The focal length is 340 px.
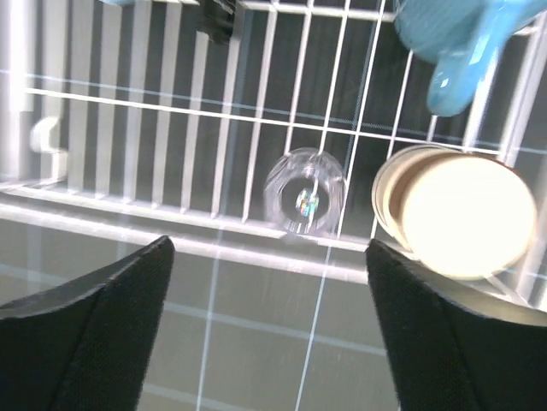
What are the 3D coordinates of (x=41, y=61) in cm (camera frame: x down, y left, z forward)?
(-14.1, 22.9, 32.5)

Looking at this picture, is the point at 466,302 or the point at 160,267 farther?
the point at 160,267

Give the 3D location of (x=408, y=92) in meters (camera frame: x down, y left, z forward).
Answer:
(-0.098, -0.116, 0.288)

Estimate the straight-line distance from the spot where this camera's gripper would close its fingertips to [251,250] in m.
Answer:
0.189

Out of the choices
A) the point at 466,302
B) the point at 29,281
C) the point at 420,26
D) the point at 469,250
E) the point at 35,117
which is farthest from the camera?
the point at 29,281

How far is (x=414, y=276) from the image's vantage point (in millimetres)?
101

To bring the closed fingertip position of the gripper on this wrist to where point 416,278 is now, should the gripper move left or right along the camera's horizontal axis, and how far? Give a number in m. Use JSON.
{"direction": "right", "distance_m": 0.045}

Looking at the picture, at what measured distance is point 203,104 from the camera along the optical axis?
0.314 meters

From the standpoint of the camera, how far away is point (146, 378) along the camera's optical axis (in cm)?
38.1

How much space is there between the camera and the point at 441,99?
20.7 cm

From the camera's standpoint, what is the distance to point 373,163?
304mm

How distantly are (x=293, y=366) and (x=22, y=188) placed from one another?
34.4 cm

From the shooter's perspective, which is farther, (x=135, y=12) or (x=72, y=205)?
(x=72, y=205)

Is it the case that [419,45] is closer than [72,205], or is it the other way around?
[419,45]

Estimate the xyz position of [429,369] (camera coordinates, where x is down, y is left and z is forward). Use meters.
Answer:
(0.045, -0.042, 0.090)

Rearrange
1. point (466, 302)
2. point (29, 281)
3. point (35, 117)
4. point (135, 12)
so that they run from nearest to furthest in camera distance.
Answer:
point (466, 302), point (135, 12), point (35, 117), point (29, 281)

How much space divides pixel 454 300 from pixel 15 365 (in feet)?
0.310

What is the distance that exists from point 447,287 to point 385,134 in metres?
0.228

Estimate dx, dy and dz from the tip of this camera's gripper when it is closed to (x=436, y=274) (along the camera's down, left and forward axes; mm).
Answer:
(4, -53, -46)

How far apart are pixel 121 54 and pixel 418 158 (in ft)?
0.918

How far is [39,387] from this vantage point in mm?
68

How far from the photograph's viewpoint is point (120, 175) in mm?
340

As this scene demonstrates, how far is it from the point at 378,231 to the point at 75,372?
278mm

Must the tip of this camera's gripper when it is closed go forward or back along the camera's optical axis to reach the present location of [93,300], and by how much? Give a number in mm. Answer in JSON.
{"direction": "back", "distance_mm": 65}

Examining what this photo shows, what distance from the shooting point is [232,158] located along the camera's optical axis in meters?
0.321

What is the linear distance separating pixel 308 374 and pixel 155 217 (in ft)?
0.755

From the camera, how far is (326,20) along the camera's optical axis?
285 mm
